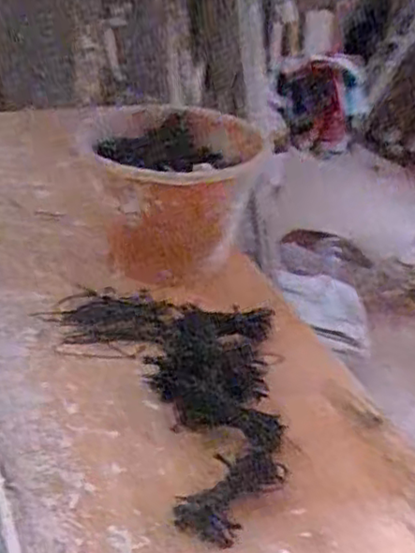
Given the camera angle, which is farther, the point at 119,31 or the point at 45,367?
the point at 119,31

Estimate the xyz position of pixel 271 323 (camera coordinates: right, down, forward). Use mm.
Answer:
(85, 64, 880)

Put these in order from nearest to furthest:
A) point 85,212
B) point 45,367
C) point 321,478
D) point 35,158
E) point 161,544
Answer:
point 161,544 → point 321,478 → point 45,367 → point 85,212 → point 35,158

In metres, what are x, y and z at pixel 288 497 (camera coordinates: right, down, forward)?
(0.085, 0.231, 0.666)

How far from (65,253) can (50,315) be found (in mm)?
153

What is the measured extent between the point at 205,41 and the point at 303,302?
822 mm

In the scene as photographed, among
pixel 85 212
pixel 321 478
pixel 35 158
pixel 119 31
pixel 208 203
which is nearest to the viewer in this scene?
pixel 321 478

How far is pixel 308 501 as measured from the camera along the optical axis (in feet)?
2.191

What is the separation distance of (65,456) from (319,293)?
1643 millimetres

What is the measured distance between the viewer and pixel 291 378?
801 mm

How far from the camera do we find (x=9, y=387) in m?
0.777

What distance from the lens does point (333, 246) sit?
2371mm

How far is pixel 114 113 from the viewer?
1093mm

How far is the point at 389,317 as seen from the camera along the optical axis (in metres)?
2.449

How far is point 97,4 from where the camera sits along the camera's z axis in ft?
4.871

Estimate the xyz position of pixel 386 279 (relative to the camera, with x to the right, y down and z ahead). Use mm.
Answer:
(693, 19, 2592)

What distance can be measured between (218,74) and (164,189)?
40.32 inches

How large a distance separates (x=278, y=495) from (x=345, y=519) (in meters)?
0.073

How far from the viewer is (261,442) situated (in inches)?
27.98

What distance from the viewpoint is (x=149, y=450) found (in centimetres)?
71.1

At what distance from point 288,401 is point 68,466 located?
0.267 m

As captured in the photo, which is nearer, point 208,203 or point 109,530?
point 109,530

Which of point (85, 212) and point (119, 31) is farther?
point (119, 31)
